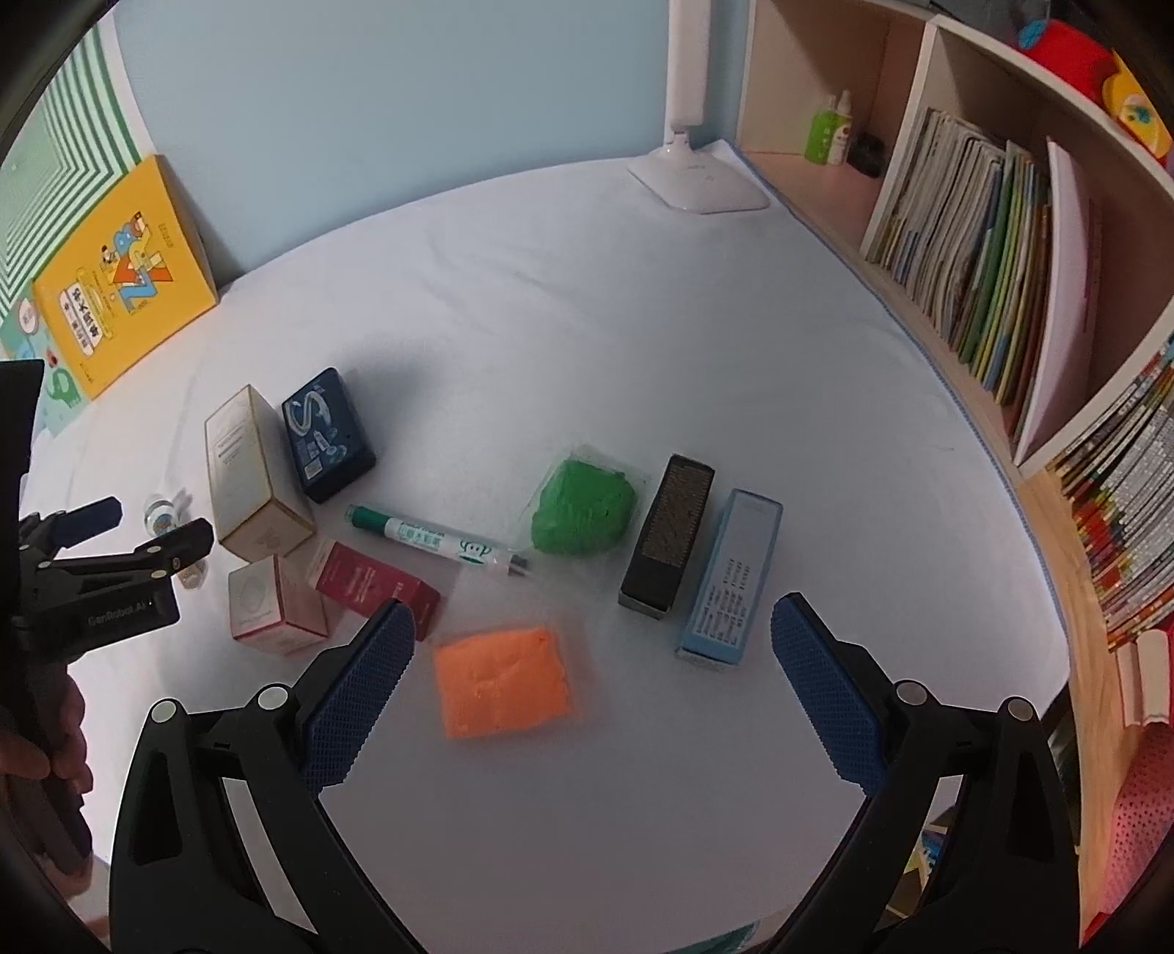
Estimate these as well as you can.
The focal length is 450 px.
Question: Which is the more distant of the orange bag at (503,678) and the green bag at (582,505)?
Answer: the green bag

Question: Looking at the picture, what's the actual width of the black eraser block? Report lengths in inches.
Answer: 1.0 in

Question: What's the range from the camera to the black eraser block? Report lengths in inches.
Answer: 8.1 in

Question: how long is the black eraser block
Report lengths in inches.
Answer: 3.1 in

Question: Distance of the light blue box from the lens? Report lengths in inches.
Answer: 7.5 in

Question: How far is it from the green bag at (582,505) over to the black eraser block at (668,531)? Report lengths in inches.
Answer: 1.8 in

